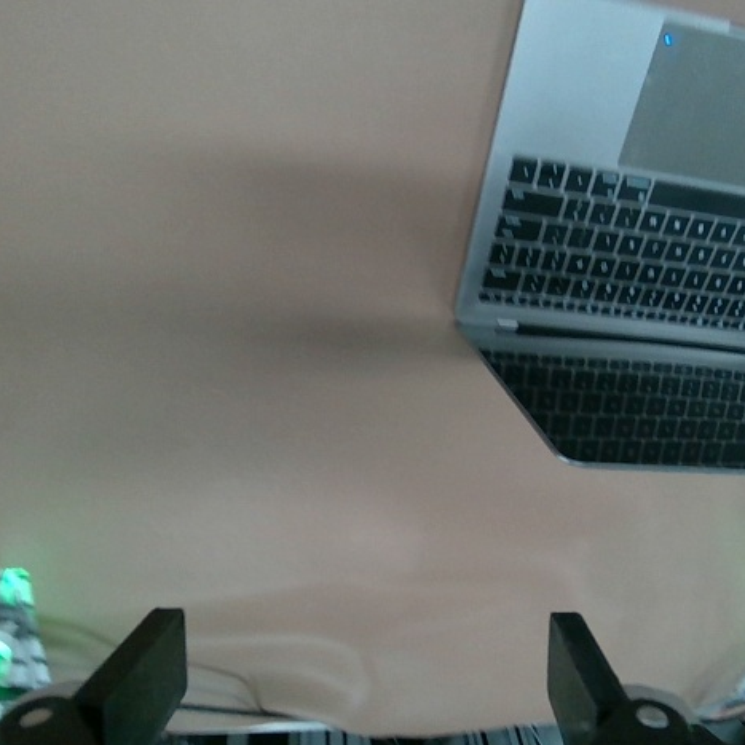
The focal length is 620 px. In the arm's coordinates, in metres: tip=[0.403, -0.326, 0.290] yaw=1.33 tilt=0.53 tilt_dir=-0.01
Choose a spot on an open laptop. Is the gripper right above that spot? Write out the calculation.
Open laptop: at (659, 271)
Going straight down, the gripper lands at: (330, 236)
Error right in the image: about 0.234 m
Error up in the image: about -0.041 m
Image right, in the arm's axes = (cos(yaw), sin(yaw)) = (cos(1.33), sin(1.33)) = (0.238, 0.971)
Image up, in the arm's axes = (-sin(yaw), cos(yaw)) = (-0.971, 0.238)
Move = error right * image right + error up * image up = 0.234 * (0.238, 0.971) + (-0.041) * (-0.971, 0.238) = (0.096, 0.217) m
Target = tip + move = (0.403, -0.326) + (0.096, 0.217) = (0.499, -0.109) m
Length of the move = sqrt(0.096^2 + 0.217^2) = 0.237 m
Lined up (within 0.02 m)? 0.237 >= 0.02, so no
